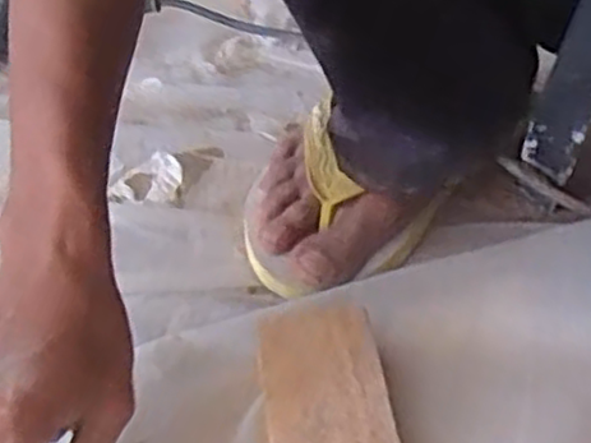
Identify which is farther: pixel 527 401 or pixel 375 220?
pixel 375 220

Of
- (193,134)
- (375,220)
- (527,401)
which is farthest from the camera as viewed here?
(193,134)

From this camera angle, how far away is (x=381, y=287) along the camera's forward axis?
454 millimetres

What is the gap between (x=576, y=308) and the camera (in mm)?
449

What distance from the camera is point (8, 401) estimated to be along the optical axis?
0.31 m

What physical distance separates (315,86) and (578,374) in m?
0.27

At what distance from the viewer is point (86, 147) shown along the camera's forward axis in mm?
365

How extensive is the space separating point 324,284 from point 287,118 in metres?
0.16

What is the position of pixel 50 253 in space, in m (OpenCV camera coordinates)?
(-0.099, 0.013, 0.339)

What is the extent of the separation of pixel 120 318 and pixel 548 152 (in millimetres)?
240

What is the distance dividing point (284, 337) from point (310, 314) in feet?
0.06

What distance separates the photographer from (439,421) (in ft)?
1.34

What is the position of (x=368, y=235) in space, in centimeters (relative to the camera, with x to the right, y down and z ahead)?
(3.7, 0.7, 47.0)

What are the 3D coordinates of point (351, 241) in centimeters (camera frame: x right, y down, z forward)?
(2.8, 1.0, 46.7)

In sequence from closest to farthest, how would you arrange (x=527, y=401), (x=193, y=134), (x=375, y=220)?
(x=527, y=401) < (x=375, y=220) < (x=193, y=134)

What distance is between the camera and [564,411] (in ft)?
1.33

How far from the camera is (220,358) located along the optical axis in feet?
1.44

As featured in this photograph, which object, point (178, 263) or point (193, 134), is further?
point (193, 134)

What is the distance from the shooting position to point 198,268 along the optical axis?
19.23 inches

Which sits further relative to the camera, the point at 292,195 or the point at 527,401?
the point at 292,195

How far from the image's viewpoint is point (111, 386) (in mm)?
343

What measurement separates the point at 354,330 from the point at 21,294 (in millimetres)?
161

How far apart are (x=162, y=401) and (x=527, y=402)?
0.549 ft
